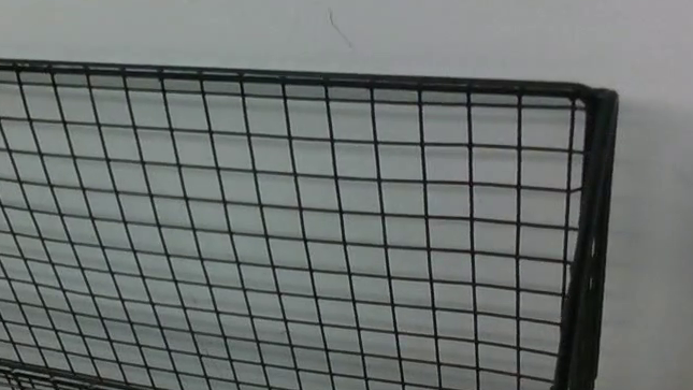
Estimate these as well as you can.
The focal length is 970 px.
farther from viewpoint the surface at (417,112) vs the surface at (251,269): the surface at (251,269)
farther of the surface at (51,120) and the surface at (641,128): the surface at (51,120)
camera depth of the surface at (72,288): 0.406 m
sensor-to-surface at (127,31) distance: 0.313 m
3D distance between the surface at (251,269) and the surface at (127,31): 0.105 m
